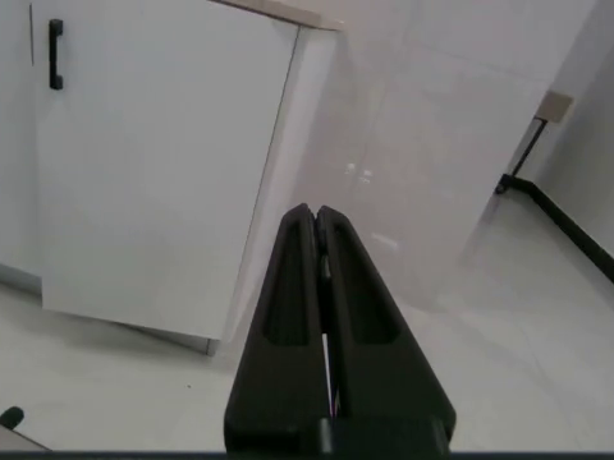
Measured in 3D, the distance from the spot at column 540, row 409 to the spot at column 386, row 107 is 97 centimeters.
Looking at the spot at column 540, row 409 and the spot at column 146, row 352, the camera sits closer to the spot at column 146, row 352.
Seen from the camera, the spot at column 541, row 193 lies further off than the spot at column 398, row 231 by about 145 centimeters.
The spot at column 386, row 107 sits 127 centimeters from the camera.
The distance from the camera to the spot at column 351, row 151 comes out to 134 centimeters.
